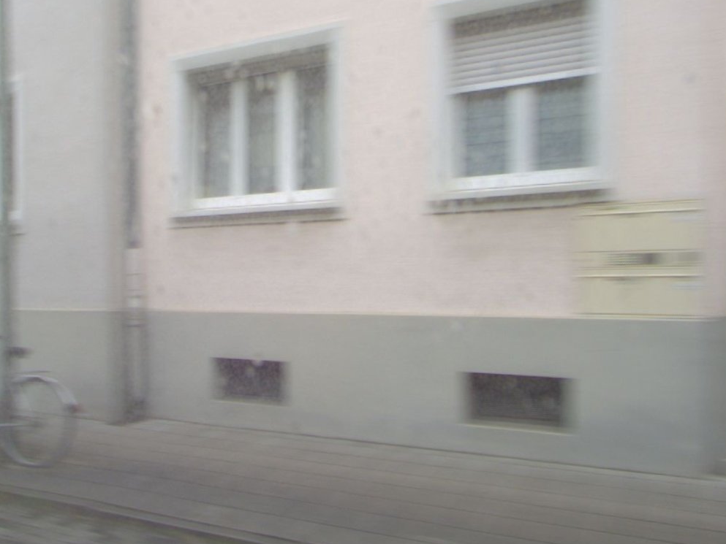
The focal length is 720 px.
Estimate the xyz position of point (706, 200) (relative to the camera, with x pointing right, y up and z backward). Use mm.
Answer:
(2313, 469, -5457)

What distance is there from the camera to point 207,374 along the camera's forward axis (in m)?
6.86

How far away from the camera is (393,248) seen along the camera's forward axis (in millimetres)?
6280

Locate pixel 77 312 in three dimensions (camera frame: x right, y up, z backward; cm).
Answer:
(-295, -40, -706)

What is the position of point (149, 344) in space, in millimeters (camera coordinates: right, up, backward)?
(-2191, -717, -7130)

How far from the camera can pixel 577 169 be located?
5.99 metres

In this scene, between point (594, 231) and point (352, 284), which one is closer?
point (594, 231)

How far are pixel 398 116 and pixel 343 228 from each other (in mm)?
1026

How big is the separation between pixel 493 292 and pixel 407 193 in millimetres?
1066

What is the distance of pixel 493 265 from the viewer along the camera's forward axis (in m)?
5.99

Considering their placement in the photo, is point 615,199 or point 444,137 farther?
point 444,137

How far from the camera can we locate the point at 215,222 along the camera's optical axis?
6.92 metres

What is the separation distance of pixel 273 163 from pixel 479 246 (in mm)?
2345

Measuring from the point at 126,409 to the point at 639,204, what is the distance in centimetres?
494

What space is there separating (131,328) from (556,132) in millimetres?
4301

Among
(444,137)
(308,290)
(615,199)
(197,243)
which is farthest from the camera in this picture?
(197,243)

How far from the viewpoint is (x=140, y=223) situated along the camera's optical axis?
7251mm

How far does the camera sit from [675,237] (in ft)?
18.2

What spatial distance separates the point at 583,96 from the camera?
5985mm

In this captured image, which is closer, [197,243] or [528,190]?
[528,190]

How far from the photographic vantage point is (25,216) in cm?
741

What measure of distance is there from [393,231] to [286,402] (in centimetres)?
186

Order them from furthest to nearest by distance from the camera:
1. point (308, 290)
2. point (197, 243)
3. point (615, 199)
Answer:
1. point (197, 243)
2. point (308, 290)
3. point (615, 199)
